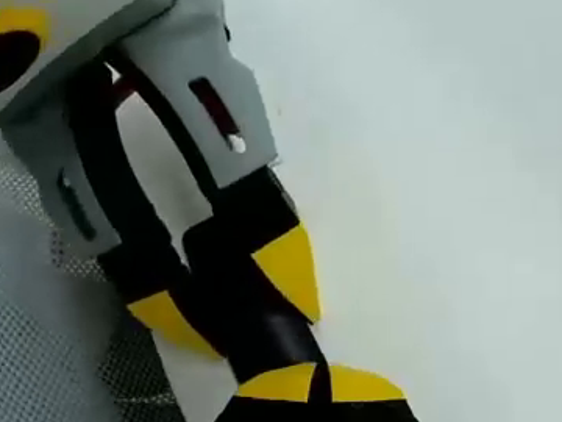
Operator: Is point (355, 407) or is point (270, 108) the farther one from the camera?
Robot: point (270, 108)
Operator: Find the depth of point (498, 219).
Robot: around 13.1 cm
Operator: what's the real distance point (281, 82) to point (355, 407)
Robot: around 17.2 cm
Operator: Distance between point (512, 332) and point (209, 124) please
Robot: around 15.0 cm
